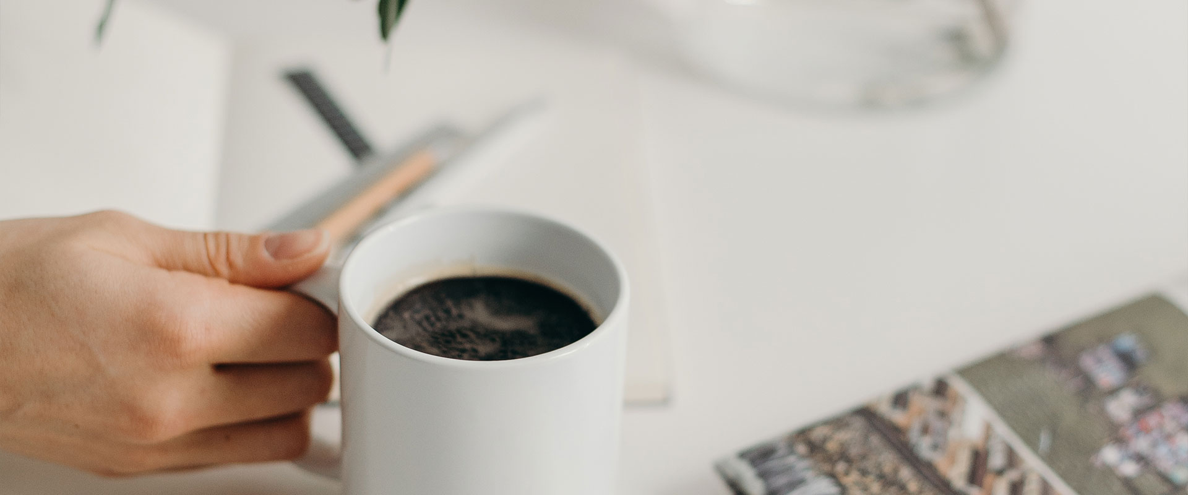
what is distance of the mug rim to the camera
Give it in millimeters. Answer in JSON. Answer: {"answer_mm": 289}
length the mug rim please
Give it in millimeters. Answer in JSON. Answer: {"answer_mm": 73}
